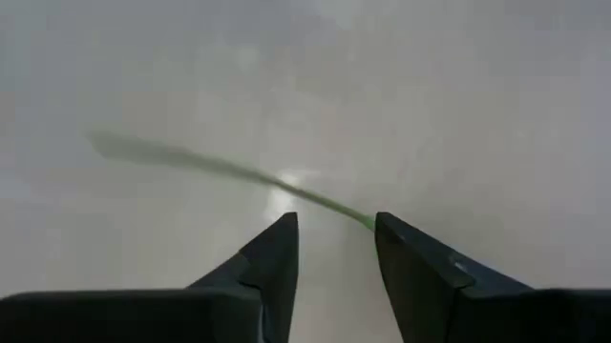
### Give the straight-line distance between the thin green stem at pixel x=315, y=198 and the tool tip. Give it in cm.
7.7 centimeters

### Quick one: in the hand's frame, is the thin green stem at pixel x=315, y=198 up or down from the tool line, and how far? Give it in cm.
down by 2.2 centimeters

